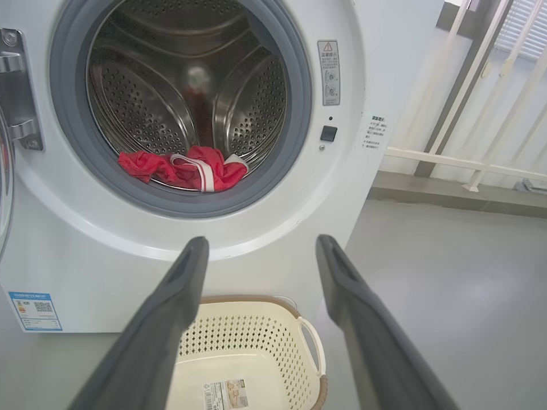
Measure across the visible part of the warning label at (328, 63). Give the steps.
Real size ≈ 8.3 cm
Opposite edges: (327, 40), (332, 104)
Size in the image = √((332 − 327)² + (104 − 40)²) = 64 px
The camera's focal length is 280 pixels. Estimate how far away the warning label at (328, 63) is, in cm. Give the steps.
Distance from the camera = focal length × real size ÷ size in the image = 280 × 8.3 ÷ 64 = 36.3 cm
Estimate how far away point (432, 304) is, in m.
0.865
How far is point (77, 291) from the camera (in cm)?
49.3
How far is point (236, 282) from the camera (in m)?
0.543
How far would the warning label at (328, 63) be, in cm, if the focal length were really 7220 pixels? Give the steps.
Distance from the camera = focal length × real size ÷ size in the image = 7220 × 8.3 ÷ 64 = 936.3 cm
